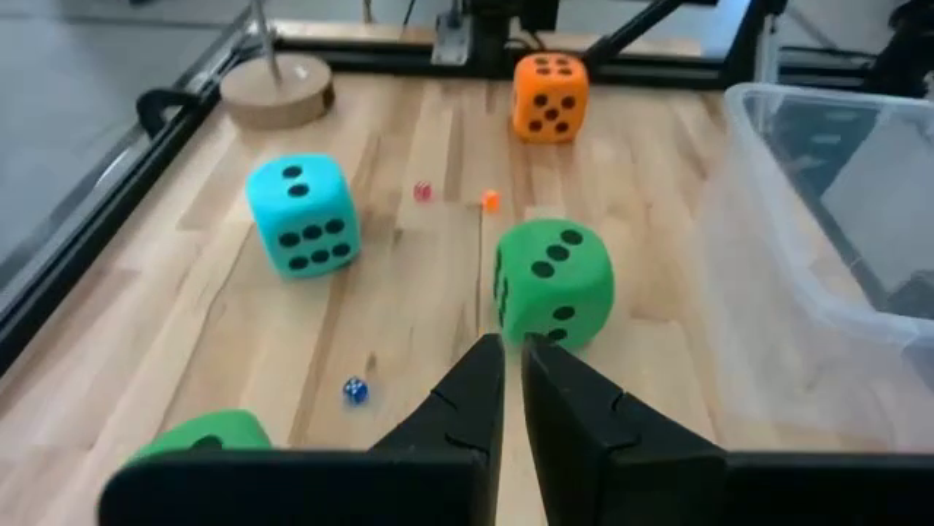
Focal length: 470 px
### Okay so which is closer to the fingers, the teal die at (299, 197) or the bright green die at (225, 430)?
the bright green die

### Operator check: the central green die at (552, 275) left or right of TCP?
right

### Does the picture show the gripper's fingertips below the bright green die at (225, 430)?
no

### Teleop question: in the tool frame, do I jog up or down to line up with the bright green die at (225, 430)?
down

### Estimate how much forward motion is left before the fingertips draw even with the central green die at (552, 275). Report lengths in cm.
21.7 cm

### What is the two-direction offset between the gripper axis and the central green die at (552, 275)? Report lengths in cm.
4.6 cm right, then 6.5 cm down

